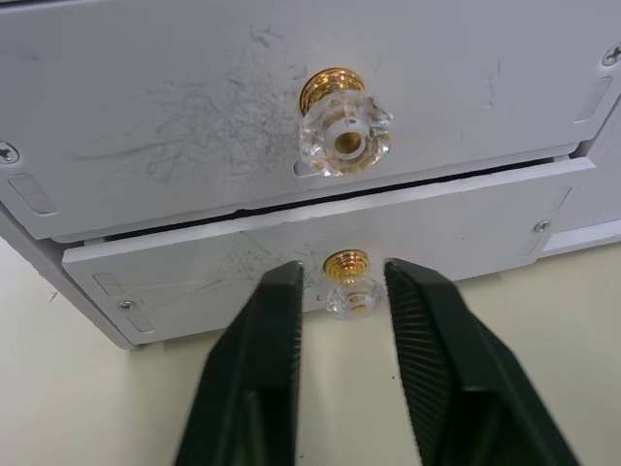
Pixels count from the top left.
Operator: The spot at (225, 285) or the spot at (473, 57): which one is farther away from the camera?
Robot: the spot at (225, 285)
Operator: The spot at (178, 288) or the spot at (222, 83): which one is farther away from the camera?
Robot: the spot at (178, 288)
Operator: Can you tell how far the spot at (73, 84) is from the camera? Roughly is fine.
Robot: 3 in
